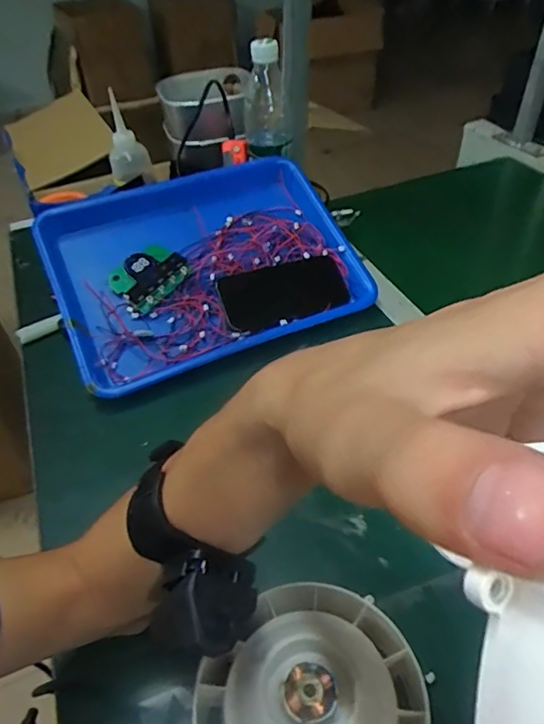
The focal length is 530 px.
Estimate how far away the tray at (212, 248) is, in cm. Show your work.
Edge pixels: (60, 315), (331, 215)
Physical size: about 34.3 cm
Apparent size = sqrt((331 - 60)^2 + (315 - 215)^2) = 289 px
Distance from the camera = focal length * physical size / apparent size = 530 * 34.3 / 289 = 62.9 cm
